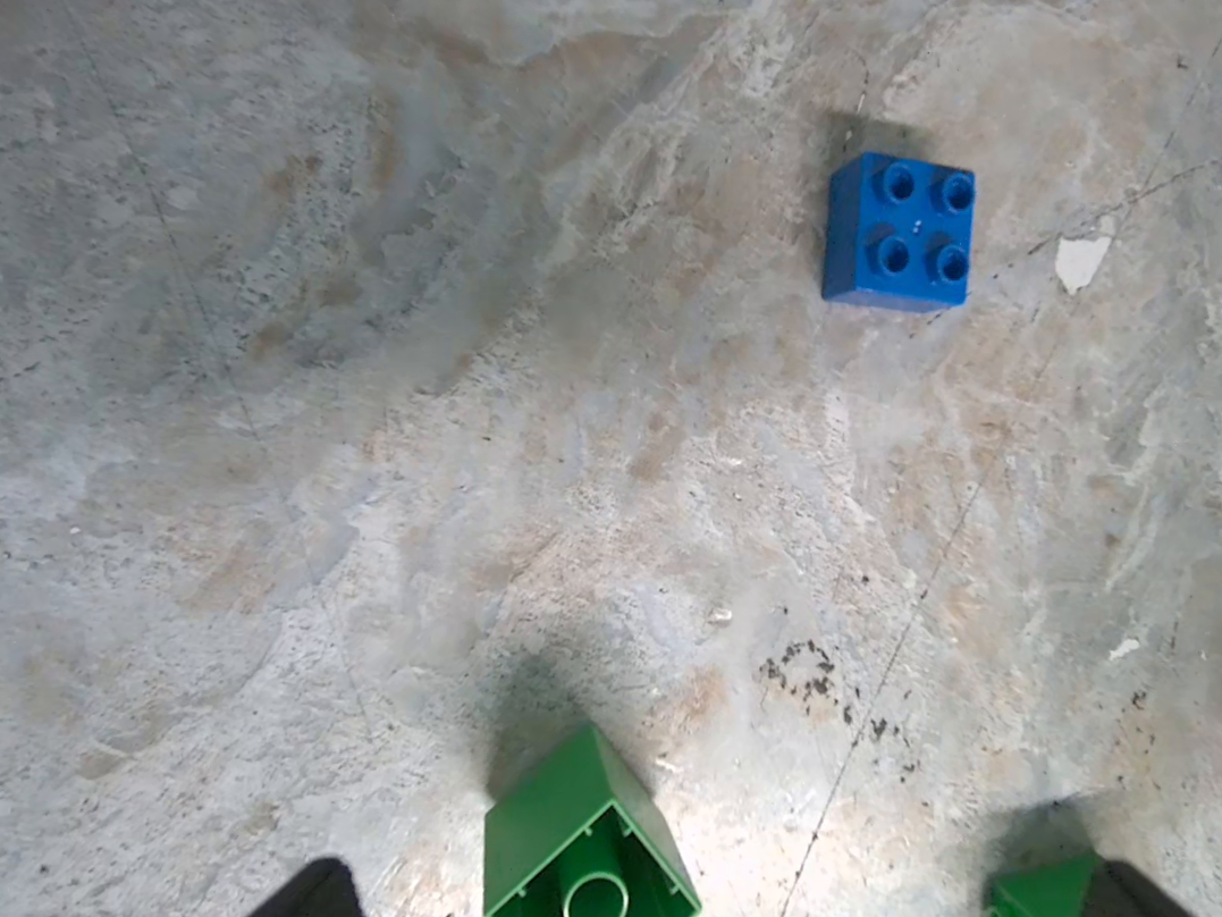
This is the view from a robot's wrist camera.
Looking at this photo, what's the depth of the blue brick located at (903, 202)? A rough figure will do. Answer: about 18 cm
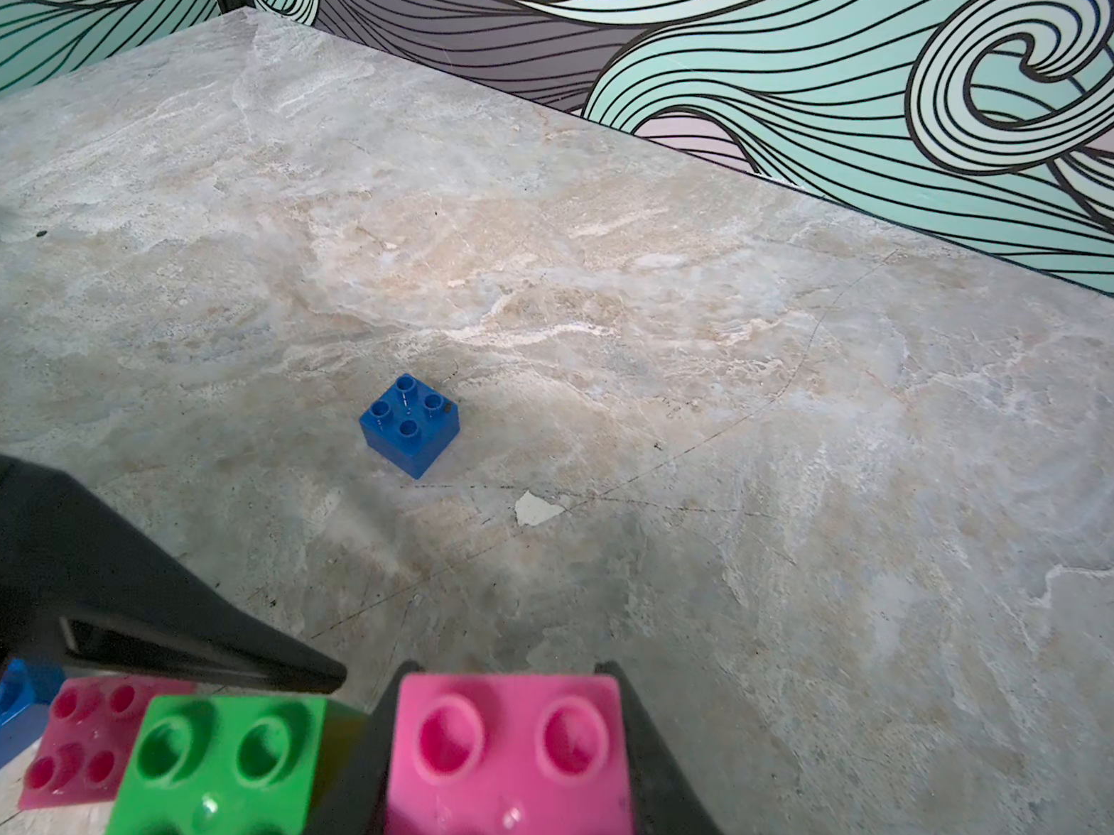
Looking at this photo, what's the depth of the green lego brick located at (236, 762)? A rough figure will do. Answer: about 8 cm
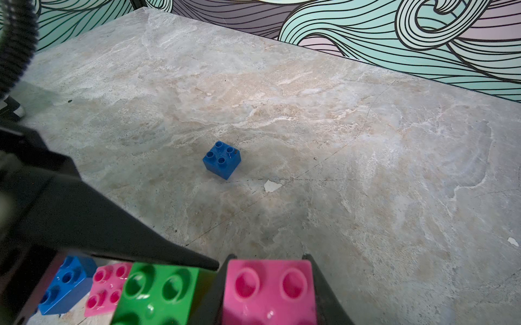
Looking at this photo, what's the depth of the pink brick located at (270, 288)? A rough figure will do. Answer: about 6 cm
